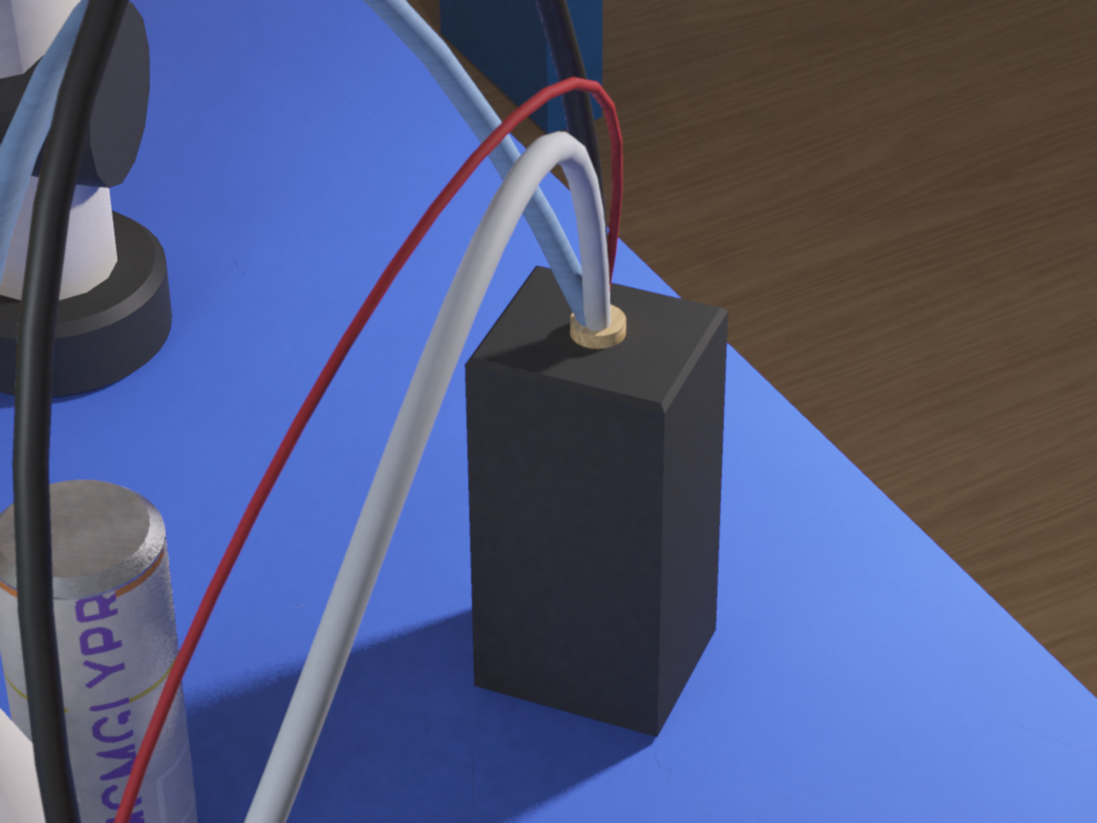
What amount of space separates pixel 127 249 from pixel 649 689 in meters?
0.310

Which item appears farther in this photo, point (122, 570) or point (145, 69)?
point (145, 69)

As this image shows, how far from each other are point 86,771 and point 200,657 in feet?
0.432

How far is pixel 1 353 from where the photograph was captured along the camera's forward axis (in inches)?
44.33

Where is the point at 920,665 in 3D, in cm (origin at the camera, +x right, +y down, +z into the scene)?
(12.8, 8.7, 101.9)

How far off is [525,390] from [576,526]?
0.172 feet

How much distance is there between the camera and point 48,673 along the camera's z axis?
2.155ft

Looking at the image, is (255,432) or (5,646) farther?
(255,432)

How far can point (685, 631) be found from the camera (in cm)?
99.1

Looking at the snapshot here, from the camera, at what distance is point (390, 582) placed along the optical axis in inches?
41.55

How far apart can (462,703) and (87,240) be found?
0.820 ft

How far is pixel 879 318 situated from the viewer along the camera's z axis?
7.343ft

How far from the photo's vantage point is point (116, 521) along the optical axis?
2.868 ft

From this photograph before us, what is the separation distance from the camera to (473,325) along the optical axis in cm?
117.7

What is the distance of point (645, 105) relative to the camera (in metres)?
2.479

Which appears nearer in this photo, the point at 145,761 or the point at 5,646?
the point at 145,761

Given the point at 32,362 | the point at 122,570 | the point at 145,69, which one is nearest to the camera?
the point at 32,362

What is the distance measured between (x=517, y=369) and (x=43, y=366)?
0.989ft

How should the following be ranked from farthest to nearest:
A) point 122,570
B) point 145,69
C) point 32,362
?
point 145,69 → point 122,570 → point 32,362

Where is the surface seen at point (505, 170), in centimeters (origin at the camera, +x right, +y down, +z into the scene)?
(-1.3, -7.2, 88.9)

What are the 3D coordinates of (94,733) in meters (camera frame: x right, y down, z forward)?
(-0.136, 0.097, 0.887)

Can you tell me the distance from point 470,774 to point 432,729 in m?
0.025

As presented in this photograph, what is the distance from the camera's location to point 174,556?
1067mm
